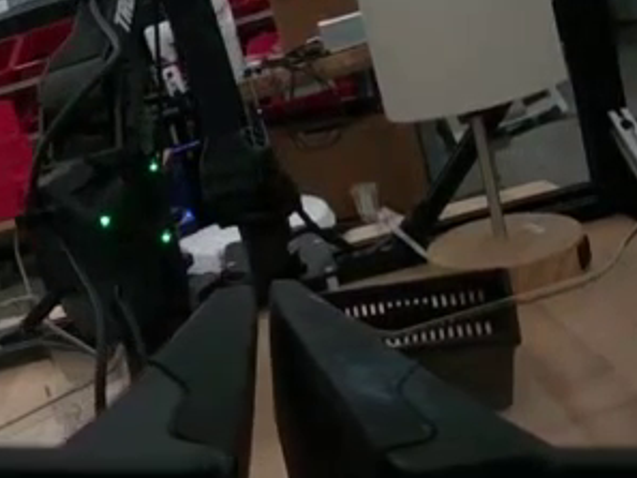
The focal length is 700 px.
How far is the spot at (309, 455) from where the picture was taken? about 8.6 cm
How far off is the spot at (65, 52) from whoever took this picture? about 49.6 cm
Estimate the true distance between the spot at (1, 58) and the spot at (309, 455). about 370.5 cm
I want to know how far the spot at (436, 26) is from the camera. about 59.6 cm
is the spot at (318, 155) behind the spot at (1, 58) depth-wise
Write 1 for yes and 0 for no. 0
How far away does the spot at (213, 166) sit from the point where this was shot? about 70.9 cm
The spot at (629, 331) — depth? about 56.0 cm
